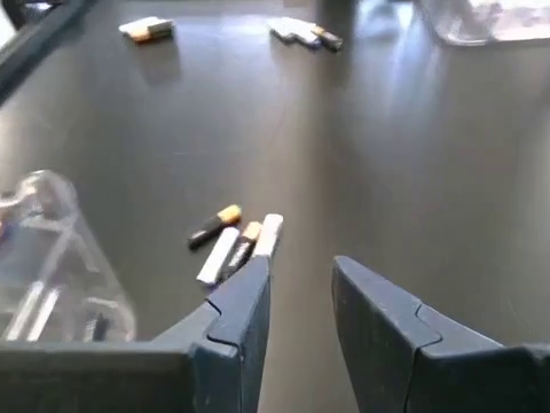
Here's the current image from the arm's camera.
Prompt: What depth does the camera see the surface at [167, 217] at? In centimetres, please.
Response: 28.3

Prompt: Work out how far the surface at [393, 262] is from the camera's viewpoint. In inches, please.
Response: 9.7

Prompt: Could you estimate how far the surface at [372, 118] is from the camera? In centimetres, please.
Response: 34.1

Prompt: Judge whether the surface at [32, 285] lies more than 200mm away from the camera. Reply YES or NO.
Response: YES.

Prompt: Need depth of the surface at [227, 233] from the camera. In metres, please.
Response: 0.259

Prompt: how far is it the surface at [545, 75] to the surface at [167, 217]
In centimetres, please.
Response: 38.1

